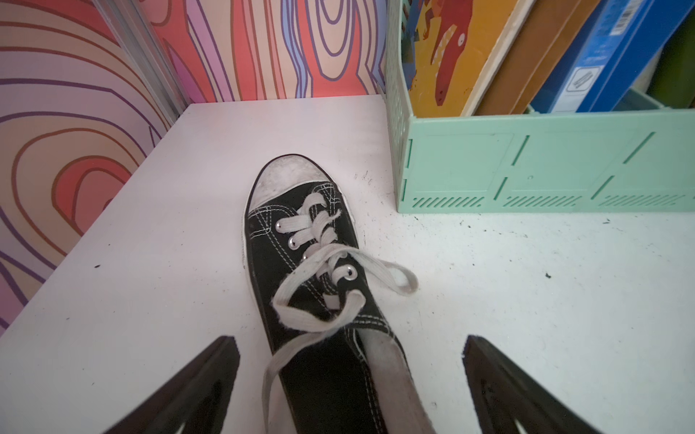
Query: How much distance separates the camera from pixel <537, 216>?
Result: 22.0 centimeters
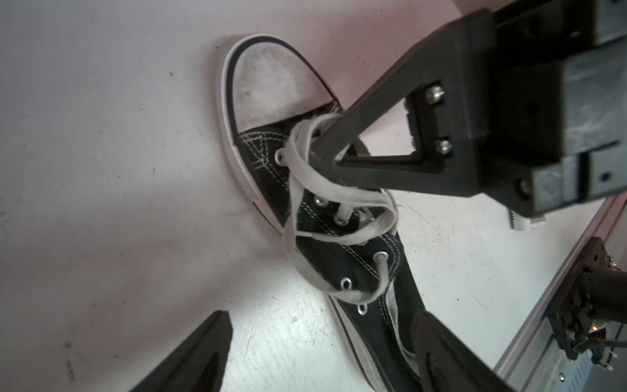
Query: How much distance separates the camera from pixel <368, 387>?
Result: 17.6 centimeters
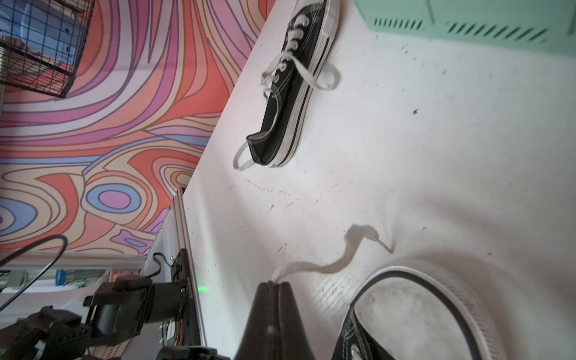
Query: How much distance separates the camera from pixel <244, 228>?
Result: 32.2 centimeters
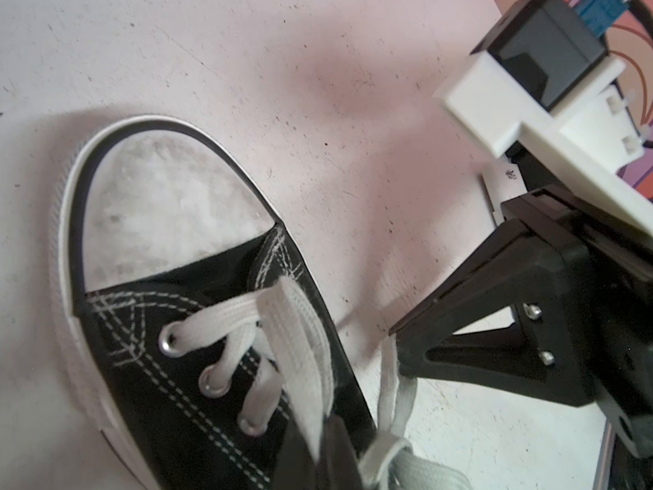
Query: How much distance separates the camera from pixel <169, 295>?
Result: 10.5 centimeters
